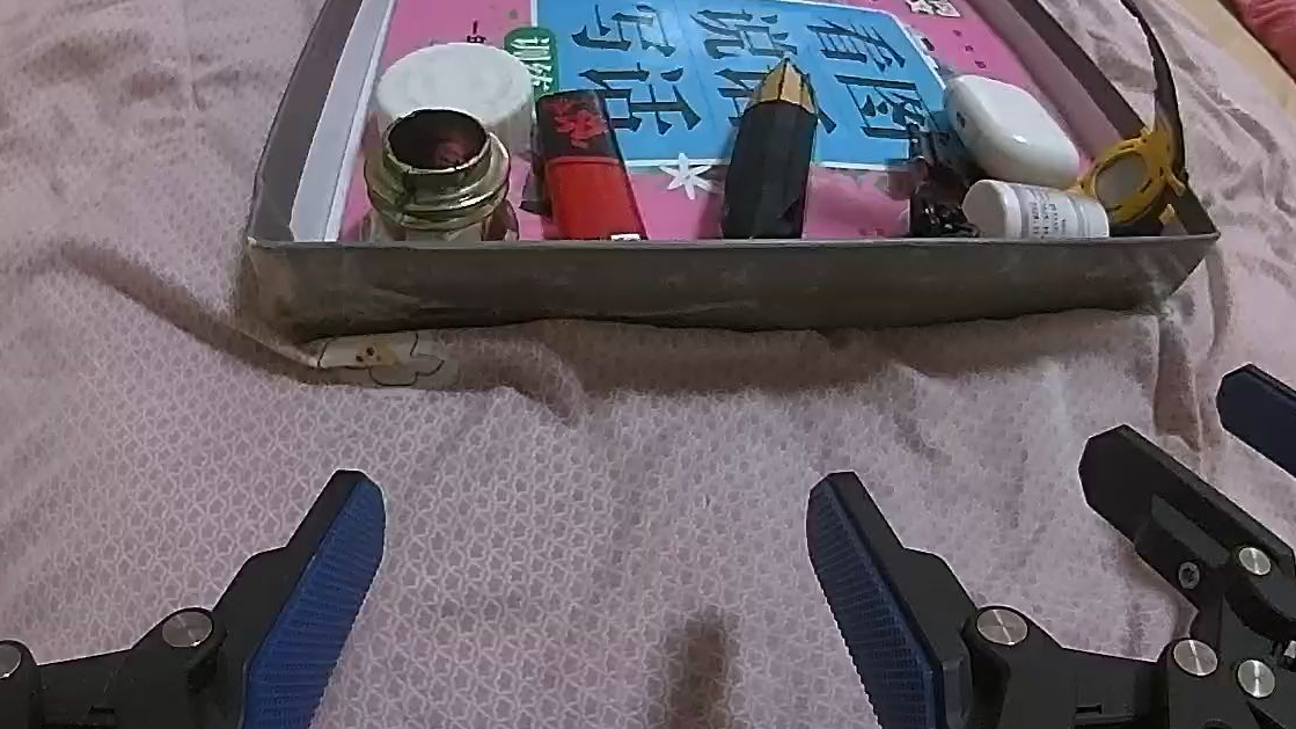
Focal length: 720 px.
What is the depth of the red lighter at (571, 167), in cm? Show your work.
True size ≈ 2.4 cm
Edges: (540, 171), (623, 162)
Apparent size = √((623 − 540)² + (171 − 162)²) = 83 px
Distance = focal length × true size / apparent size = 720 × 2.4 / 83 = 20.8 cm
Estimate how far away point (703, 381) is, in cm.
18.5
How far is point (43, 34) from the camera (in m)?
0.237
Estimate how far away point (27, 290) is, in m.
0.162
